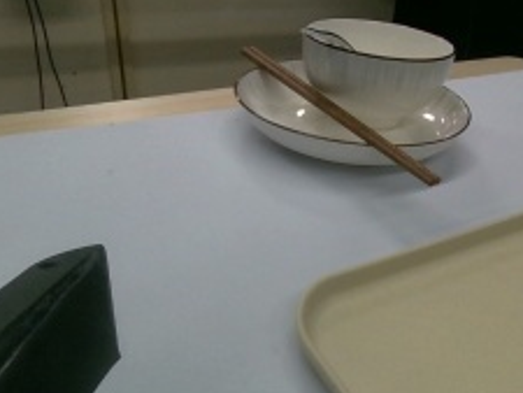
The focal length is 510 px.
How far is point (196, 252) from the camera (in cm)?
26.9
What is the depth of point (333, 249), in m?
0.28
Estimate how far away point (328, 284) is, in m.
0.24
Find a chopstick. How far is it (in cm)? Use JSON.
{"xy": [307, 91], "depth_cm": 37.2}
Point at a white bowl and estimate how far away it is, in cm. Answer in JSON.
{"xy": [377, 63], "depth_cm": 33.8}
